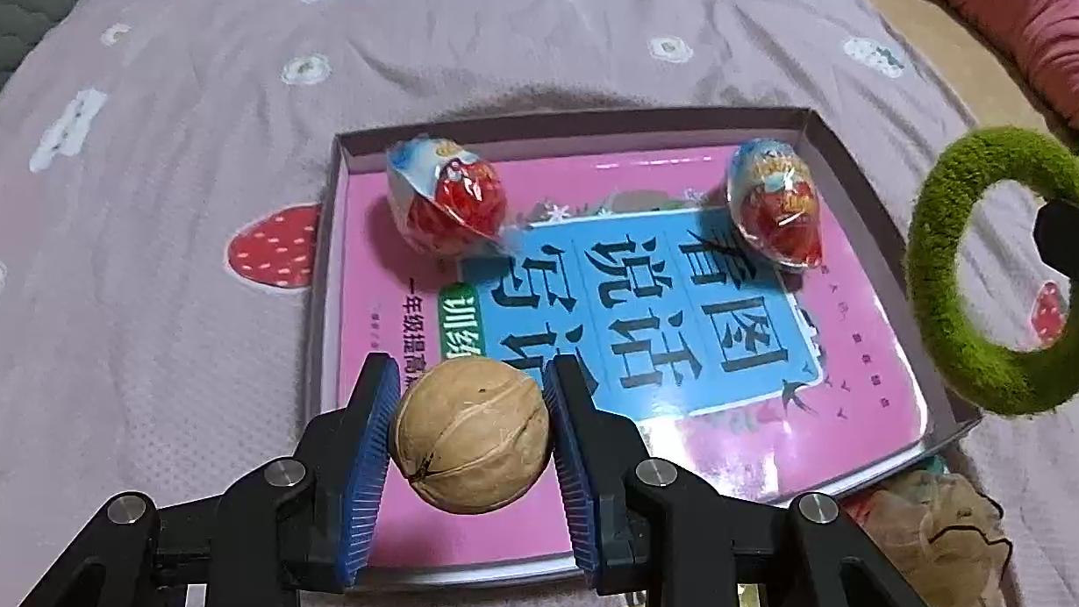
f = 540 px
the walnut range from camera - 9 centimetres
estimated width of the walnut - 3 centimetres
sensor-to-tray distance - 28 centimetres
